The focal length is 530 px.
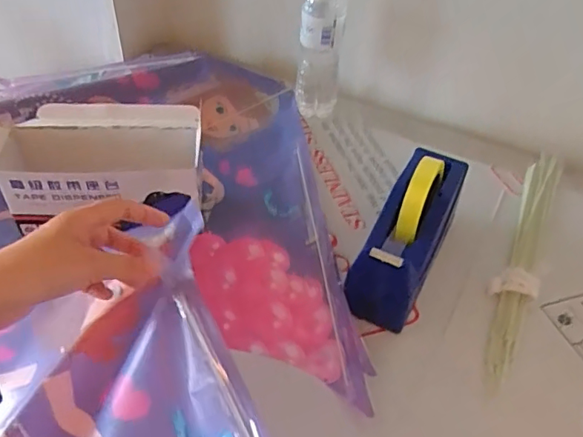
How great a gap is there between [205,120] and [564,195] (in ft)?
1.726

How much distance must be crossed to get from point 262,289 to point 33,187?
26.9cm

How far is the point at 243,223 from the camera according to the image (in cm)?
66.6

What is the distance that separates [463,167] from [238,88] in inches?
15.14

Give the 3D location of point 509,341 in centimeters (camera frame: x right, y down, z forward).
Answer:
(22.4, 12.6, 54.5)

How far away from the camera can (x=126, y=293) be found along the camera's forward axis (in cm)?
45.8

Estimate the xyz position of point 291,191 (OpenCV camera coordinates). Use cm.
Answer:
(0.0, -3.5, 69.4)

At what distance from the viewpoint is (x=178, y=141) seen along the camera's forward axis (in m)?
0.622

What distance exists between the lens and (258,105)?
82.8cm

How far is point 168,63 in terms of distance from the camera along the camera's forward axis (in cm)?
86.0

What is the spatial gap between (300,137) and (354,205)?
14.9 cm

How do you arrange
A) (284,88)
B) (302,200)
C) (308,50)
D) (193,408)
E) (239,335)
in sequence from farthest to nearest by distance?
(284,88) → (308,50) → (302,200) → (239,335) → (193,408)

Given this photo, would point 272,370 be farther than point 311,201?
No

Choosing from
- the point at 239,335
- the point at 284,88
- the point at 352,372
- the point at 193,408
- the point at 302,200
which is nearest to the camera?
the point at 193,408

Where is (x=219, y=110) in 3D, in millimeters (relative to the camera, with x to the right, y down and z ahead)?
(-110, -166, 816)

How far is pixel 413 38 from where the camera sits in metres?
0.808

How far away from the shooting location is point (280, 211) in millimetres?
676

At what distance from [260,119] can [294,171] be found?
0.454 ft

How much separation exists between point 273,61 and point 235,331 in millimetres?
861

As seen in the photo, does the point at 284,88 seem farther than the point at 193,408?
Yes

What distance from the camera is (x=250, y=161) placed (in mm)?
740

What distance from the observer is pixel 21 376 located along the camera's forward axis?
48.4 cm
